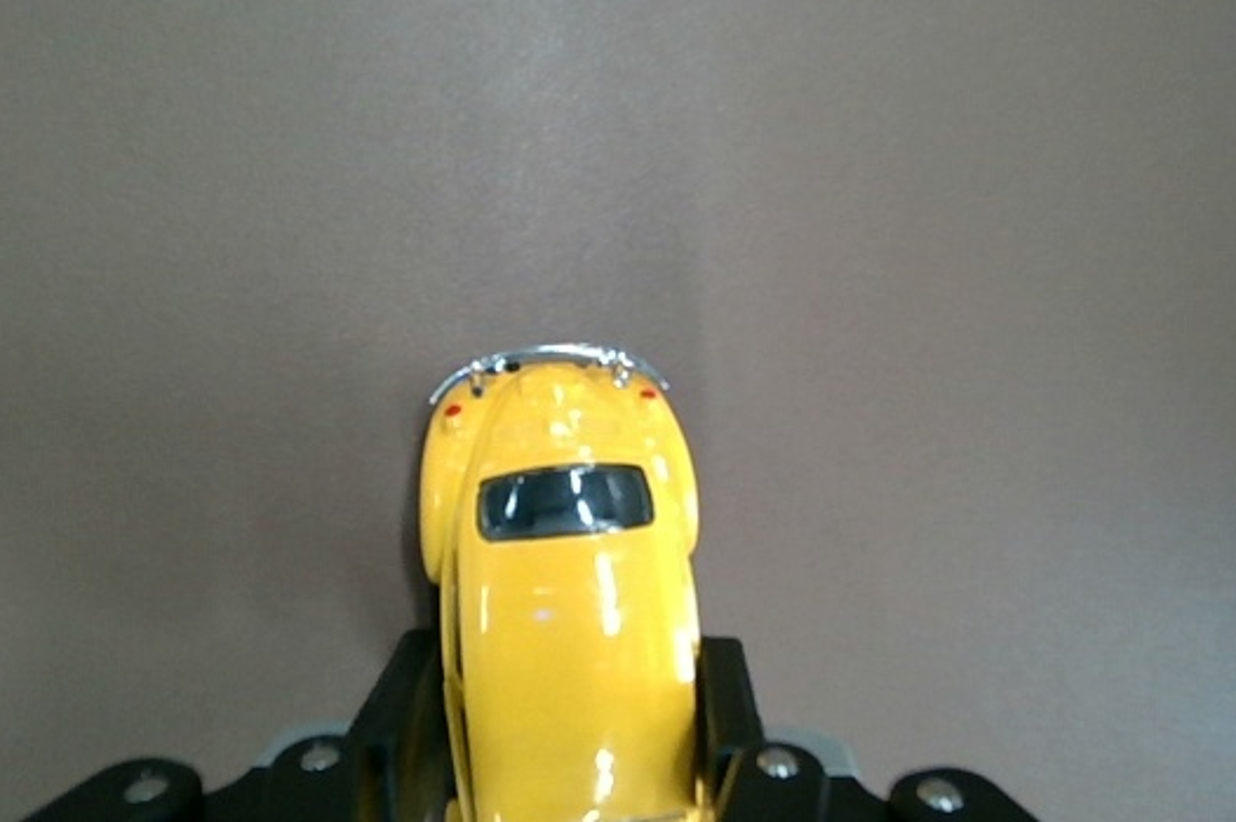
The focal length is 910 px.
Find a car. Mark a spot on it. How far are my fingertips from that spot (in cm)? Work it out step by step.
Where the fingertips would meet: at (577, 686), depth ≈ 16.4 cm
Car: at (555, 475), depth ≈ 14.0 cm
Ahead = object depth - fingertip depth = 14.0 - 16.4 = -2.4 cm
Right of the fingertips ≈ -0.2 cm
Down from the fingertips ≈ -4.1 cm
Distance = √(ahead² + right² + down²) = √((-2.4)² + (-0.2)² + (-4.1)²) = 4.8 cm
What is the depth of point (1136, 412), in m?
0.204
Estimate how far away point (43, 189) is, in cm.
15.0
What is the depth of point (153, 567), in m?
0.154
